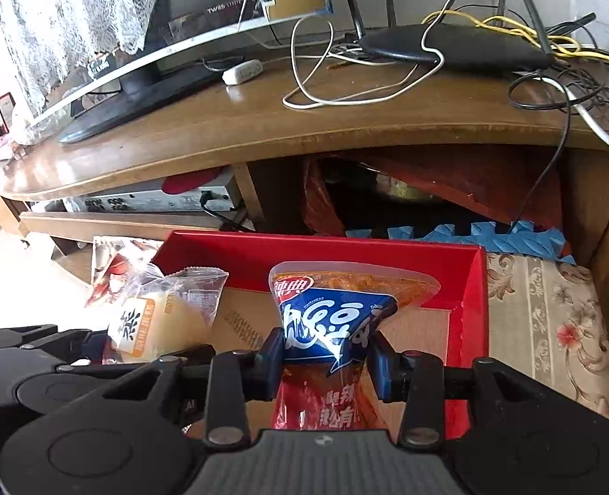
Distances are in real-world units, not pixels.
- What is the direct line distance between point (299, 117) and point (503, 156)?
- 239 mm
- Estimate the distance between the camera and point (314, 9).
- 350 mm
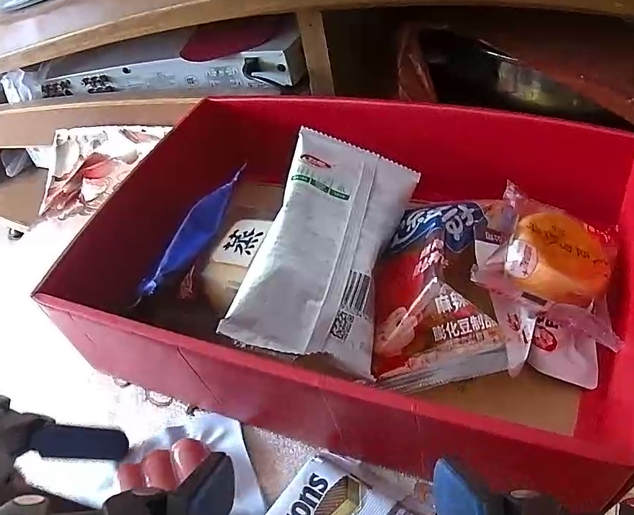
- What is the direct line distance between point (443, 341) and point (367, 512)?
- 80 mm
- Estimate the distance between the camera and point (136, 216).
- 306 mm
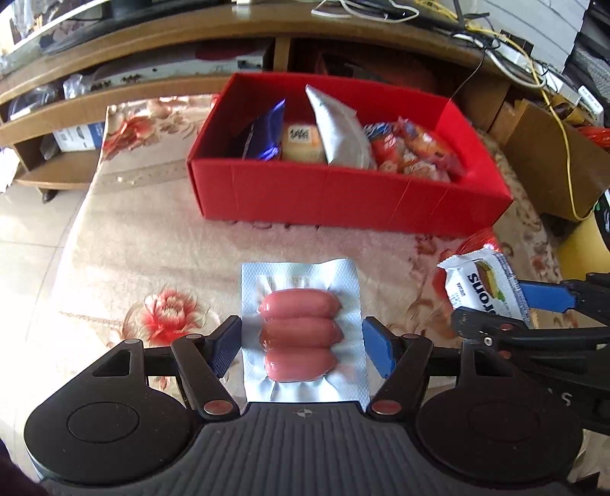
- What is the direct line distance between point (154, 316) and point (180, 232)?
- 78 mm
- Estimate the distance between the camera and point (180, 232).
- 234 mm
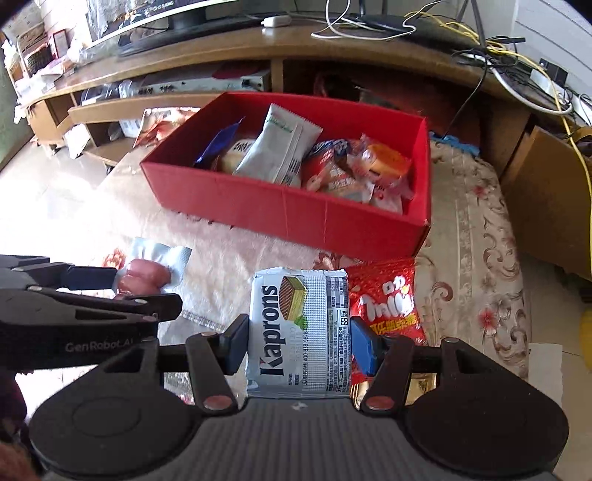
- What is the direct line distance between point (382, 203) and point (489, 346)?
- 176 mm
- Estimate the distance between the camera and point (382, 203).
- 270 mm
